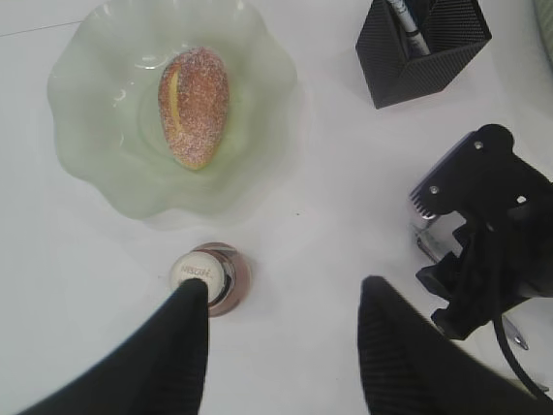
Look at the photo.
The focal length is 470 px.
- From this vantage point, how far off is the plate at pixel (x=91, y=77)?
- ~44.2 cm
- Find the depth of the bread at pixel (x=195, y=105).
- ~40.7 cm
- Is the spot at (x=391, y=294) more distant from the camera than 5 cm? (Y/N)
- Y
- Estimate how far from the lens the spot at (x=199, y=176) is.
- ~45.5 cm
